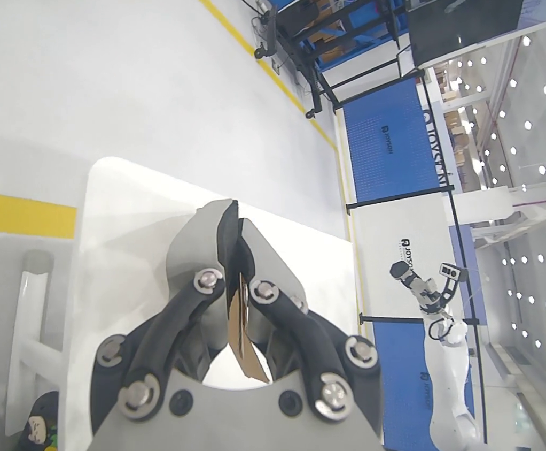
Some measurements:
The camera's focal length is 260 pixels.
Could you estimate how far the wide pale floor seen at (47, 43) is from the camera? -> 0.688 meters.
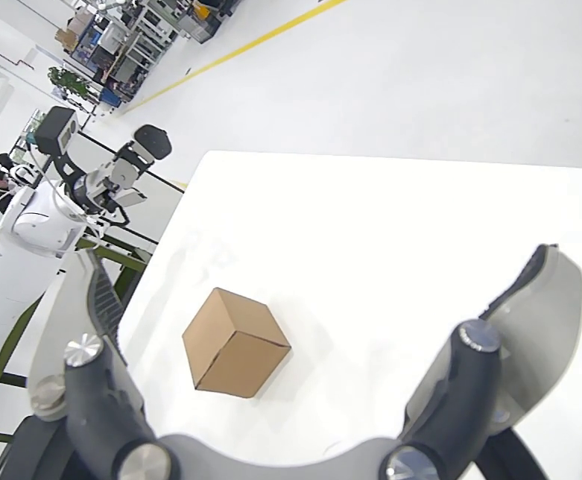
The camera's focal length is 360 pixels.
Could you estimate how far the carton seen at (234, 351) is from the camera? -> 0.382 meters.
